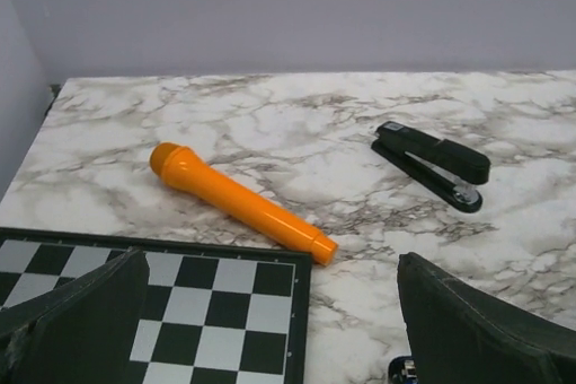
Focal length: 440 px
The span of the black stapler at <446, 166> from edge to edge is six centimetres.
